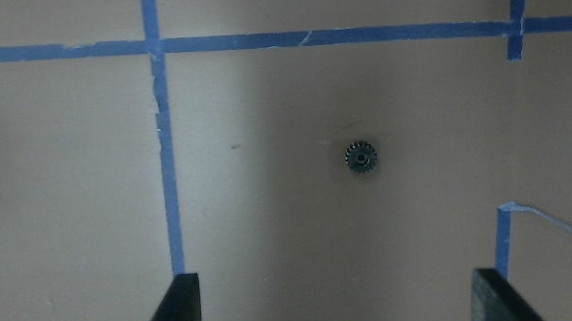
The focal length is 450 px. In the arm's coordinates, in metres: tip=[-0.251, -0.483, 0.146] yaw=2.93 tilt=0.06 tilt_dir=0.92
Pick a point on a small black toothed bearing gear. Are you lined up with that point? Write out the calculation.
Small black toothed bearing gear: at (360, 157)
Going straight down, the gripper lands at: (322, 163)
Offset right in the image ≈ 0.027 m
Offset up in the image ≈ 0.005 m
Image right, in the arm's axes = (cos(yaw), sin(yaw)) = (cos(2.93), sin(2.93)) = (-0.978, 0.210)
Image up, in the arm's axes = (-sin(yaw), cos(yaw)) = (-0.210, -0.978)
Move = offset right × image right + offset up × image up = 0.027 × (-0.978, 0.210) + 0.005 × (-0.210, -0.978) = (-0.027, 0.001) m
New position = tip + move = (-0.251, -0.483) + (-0.027, 0.001) = (-0.278, -0.482) m
Distance to move = √((-0.027)² + 0.001²) = 0.027 m
Lined up (within 0.02 m)? 0.027 ≥ 0.02, so no
